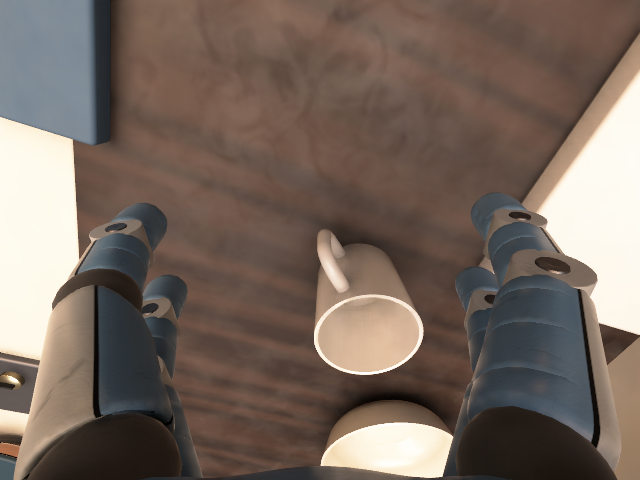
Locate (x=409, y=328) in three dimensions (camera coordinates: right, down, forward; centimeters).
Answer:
(7.5, 7.4, 24.4)

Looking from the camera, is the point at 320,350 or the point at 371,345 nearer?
the point at 320,350

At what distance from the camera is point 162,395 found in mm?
51

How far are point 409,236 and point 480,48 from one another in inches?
6.10

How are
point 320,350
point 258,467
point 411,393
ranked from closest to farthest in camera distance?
point 320,350 < point 411,393 < point 258,467

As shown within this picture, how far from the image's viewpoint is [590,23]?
204mm

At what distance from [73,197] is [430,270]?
34.3 centimetres

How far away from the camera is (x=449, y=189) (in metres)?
0.260

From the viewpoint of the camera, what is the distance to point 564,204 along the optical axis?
237 millimetres

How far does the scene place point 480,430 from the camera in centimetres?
4.2

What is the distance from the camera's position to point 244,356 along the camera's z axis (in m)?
0.357

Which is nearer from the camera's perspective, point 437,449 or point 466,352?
point 466,352

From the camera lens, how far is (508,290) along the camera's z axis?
0.069 m

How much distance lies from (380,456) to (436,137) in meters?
0.450

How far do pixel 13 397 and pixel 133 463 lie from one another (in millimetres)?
532

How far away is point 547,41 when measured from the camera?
209 mm

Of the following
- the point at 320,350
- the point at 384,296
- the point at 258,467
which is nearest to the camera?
the point at 384,296

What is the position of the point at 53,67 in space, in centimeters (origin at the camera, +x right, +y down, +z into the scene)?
(-18.0, -11.6, 19.7)

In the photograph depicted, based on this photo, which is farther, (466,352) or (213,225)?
(466,352)

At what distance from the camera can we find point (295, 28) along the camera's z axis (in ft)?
0.674

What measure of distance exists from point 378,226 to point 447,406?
29.9cm

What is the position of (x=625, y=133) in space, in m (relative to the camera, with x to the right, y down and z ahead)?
(0.221, -0.077, 0.212)

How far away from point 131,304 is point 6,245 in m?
0.338
